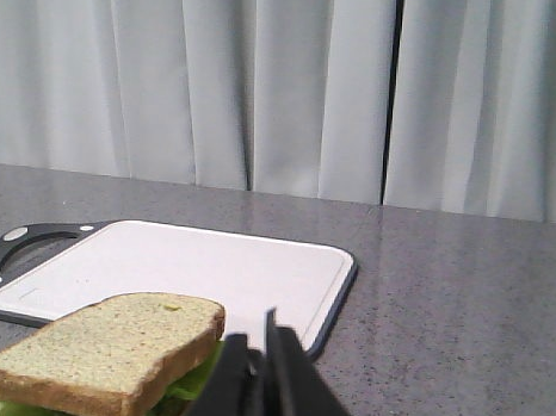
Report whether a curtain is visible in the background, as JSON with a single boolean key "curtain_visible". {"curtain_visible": true}
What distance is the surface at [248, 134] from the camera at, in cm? About 85.5 centimetres.
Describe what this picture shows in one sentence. A slice of bread with something green beneath it sits in front of a white board with a dark edge on a speckled grey surface, with pale grey curtains behind and dark, blurry gripper parts at the bottom edge.
